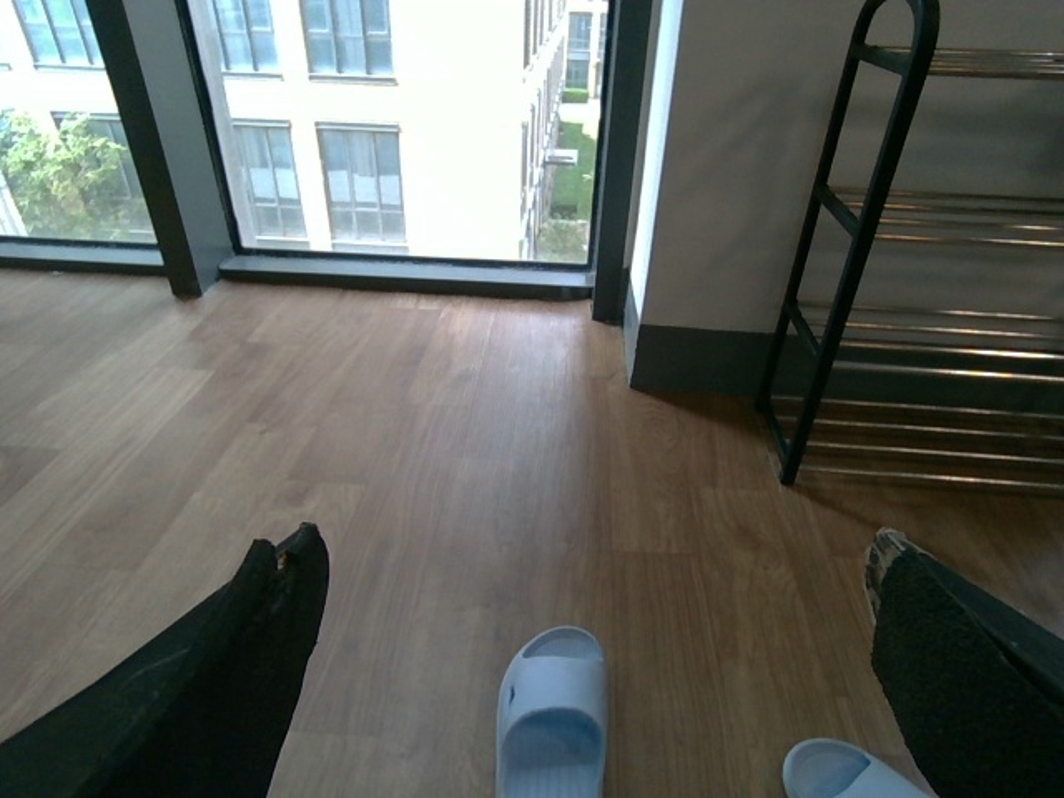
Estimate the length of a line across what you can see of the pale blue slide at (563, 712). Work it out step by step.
Actual span ≈ 9.0 cm
Opposite edges: (497, 712), (605, 712)
Span in pixels = 605 - 497 = 108 px
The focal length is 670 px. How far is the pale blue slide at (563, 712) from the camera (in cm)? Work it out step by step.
Distance = focal length · actual span / span in pixels = 670 · 9.0 / 108 = 55.8 cm
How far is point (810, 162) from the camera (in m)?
0.826
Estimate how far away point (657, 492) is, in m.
0.848
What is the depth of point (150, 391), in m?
1.078
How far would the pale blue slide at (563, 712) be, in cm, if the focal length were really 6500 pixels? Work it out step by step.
Distance = focal length · actual span / span in pixels = 6500 · 9.0 / 108 = 541.7 cm
